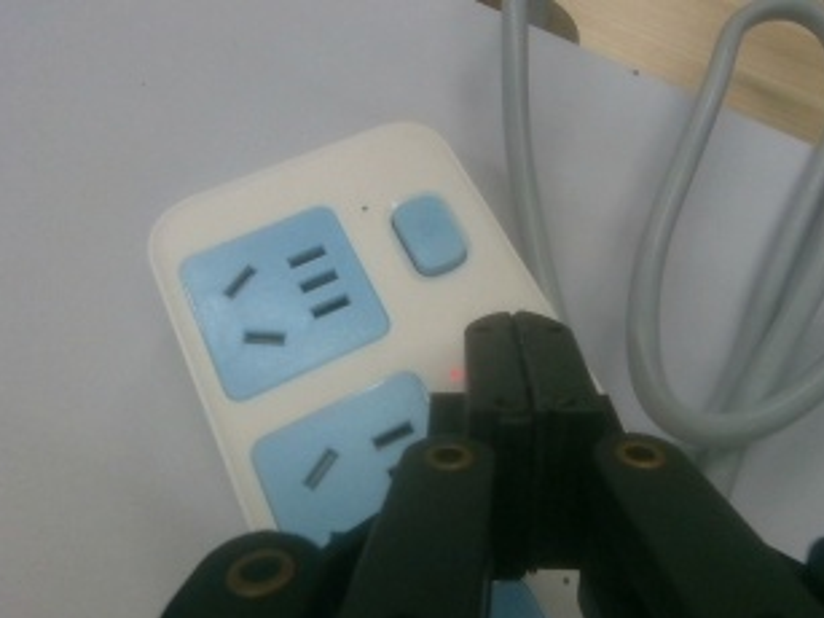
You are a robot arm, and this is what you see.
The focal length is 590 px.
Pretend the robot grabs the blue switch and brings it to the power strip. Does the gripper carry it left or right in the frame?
Left
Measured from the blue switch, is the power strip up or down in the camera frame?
Down
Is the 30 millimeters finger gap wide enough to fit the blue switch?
Yes
